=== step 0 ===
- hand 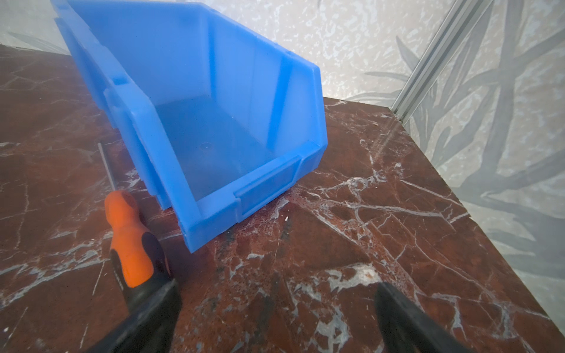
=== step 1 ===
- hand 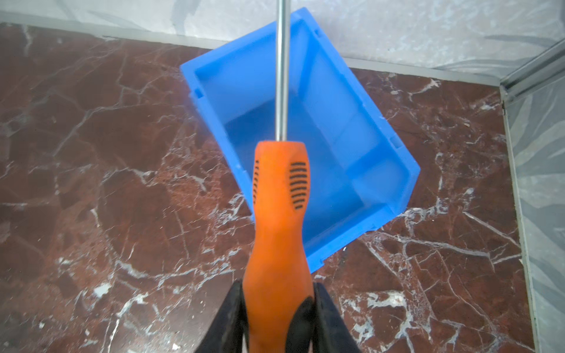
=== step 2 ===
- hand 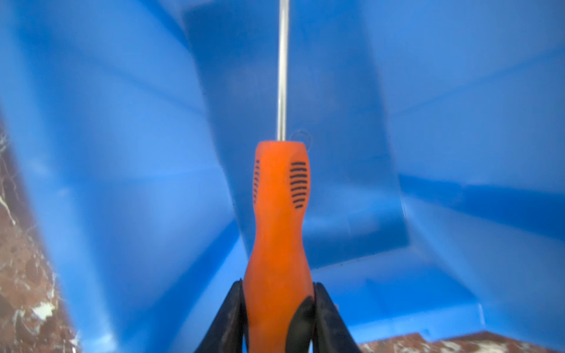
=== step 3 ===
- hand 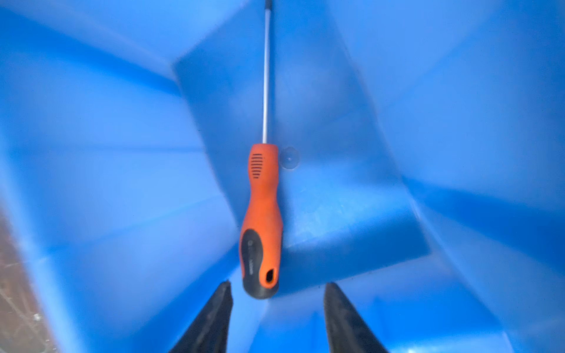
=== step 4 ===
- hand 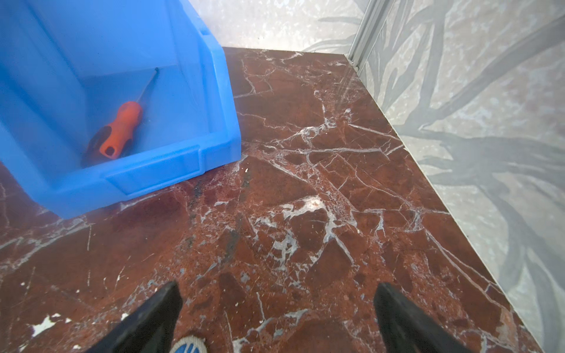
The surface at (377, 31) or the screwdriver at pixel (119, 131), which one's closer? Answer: The screwdriver at pixel (119, 131).
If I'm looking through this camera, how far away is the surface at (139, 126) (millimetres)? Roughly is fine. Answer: 245 mm.
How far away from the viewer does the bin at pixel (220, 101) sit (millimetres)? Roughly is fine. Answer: 175 mm.
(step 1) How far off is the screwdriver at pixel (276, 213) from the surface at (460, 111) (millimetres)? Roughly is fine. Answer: 405 mm.
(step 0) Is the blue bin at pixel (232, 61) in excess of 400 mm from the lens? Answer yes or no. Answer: No.
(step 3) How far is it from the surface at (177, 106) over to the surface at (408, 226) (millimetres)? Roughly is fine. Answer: 185 mm.
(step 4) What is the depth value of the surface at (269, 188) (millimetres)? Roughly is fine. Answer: 231 mm.
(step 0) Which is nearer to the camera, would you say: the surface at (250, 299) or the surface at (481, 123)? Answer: The surface at (250, 299).
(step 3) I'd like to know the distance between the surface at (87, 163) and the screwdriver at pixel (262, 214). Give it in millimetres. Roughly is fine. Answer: 90 mm.
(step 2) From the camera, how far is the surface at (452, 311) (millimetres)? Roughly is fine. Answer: 97 mm.
